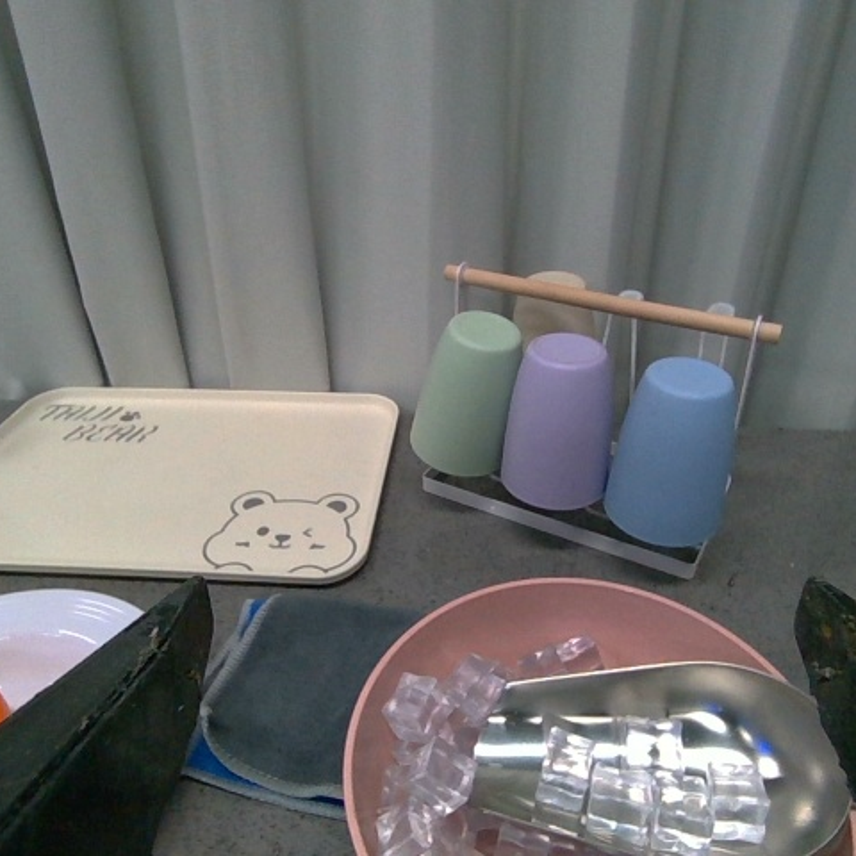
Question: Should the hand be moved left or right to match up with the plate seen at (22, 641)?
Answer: Left.

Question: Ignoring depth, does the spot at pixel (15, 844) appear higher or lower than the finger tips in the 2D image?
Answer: Lower.

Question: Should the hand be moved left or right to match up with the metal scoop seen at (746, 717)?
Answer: Right.

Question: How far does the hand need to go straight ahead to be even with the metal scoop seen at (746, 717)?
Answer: About 120 mm.

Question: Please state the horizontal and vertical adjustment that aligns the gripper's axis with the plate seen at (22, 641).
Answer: Left 266 mm; down 263 mm.

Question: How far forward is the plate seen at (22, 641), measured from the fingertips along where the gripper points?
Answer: About 241 mm.

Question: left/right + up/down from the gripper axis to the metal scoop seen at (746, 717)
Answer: Right 122 mm; down 178 mm.

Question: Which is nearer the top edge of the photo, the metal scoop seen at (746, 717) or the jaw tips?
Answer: The jaw tips.

